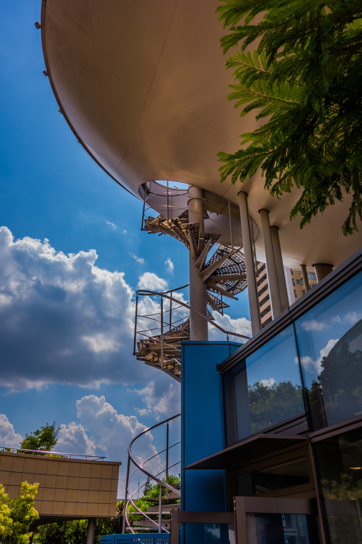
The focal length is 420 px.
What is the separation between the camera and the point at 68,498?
49.1 feet

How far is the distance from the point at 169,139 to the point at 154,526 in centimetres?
857

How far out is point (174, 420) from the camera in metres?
10.5

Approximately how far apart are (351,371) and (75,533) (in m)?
22.2

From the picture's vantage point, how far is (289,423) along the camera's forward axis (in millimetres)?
4672

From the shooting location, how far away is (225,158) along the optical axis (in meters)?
1.95

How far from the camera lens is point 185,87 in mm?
7305

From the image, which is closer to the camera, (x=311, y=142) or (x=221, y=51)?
(x=311, y=142)

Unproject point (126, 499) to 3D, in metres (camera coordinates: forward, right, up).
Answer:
(8.29, -1.08, -4.53)

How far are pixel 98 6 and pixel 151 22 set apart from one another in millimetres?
834

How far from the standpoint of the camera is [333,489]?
376cm

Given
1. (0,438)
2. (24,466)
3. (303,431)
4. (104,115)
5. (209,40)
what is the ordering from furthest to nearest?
(0,438), (24,466), (104,115), (209,40), (303,431)

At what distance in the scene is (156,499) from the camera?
8734mm

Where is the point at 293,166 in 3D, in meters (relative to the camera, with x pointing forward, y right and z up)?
(1.92, 0.52, 0.49)

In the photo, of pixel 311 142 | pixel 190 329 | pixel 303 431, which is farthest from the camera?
pixel 190 329

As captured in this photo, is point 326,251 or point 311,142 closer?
point 311,142

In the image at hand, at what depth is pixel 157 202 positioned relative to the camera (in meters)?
12.6

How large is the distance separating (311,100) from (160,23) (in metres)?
5.82

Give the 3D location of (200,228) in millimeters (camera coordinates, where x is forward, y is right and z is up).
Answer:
(10102, 471, 1063)

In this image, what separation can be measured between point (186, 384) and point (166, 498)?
3.06 meters

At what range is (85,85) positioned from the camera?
7609mm

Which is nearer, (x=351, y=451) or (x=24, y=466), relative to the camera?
(x=351, y=451)

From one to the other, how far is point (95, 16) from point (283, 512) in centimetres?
715
